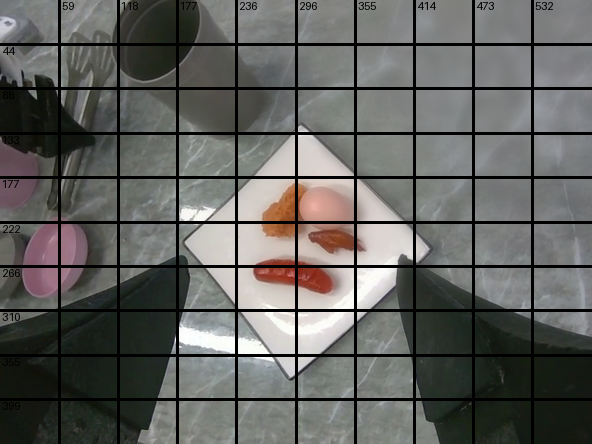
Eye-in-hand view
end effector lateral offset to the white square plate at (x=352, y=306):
right 60 mm
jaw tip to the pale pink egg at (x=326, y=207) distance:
249 mm
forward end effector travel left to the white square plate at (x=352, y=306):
106 mm
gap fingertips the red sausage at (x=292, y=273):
262 mm
